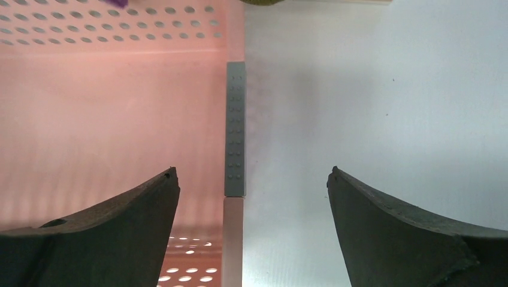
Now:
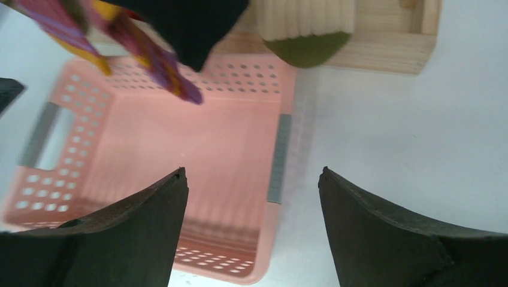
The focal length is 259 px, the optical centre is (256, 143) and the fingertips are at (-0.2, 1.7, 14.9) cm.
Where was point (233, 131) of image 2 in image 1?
[165, 96]
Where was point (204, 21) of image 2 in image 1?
out of view
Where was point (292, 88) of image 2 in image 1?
[242, 30]
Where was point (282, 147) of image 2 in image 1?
[238, 114]
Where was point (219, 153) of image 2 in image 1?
[150, 128]
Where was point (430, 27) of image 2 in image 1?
out of view
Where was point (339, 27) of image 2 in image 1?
out of view
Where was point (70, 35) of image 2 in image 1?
out of view
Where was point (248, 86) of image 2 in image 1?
[176, 29]
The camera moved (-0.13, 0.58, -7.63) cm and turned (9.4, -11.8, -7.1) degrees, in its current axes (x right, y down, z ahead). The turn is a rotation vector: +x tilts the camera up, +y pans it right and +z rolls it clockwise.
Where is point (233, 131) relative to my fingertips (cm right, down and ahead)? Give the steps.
In image 1: (165, 96)
Lens distortion: small
Corrected for the turn = (165, 96) rotated by (-9.4, 11.8, 7.1) degrees = (226, 133)
Parallax in x = 226 − 233 = -7 px, too small to triangulate
Estimated depth ≈ 33.0 cm
Right of the camera = (x − centre x) × depth / focal length = (233 − 256) × 33.0 / 259 = -2.9 cm
Down from the camera = (y − centre y) × depth / focal length = (131 − 143) × 33.0 / 259 = -1.5 cm
From the fingertips = (right, down, depth) − fingertips = (-2.9, -1.5, 33.0) − (-0.2, 1.7, 14.9) = (-2.7, -3.2, 18.1) cm
If I closed now, would that point be between the fingertips? no
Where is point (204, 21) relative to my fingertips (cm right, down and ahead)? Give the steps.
In image 1: out of view, so can't triangulate
Estimated depth ≈ 16.8 cm
Right of the camera = (x − centre x) × depth / focal length = (204 − 256) × 16.8 / 259 = -3.4 cm
Down from the camera = (y − centre y) × depth / focal length = (21 − 143) × 16.8 / 259 = -7.9 cm
From the fingertips = (right, down, depth) − fingertips = (-3.4, -7.9, 16.8) − (-0.2, 1.7, 14.9) = (-3.2, -9.6, 1.9) cm
If I closed now, would that point be between the fingertips? no
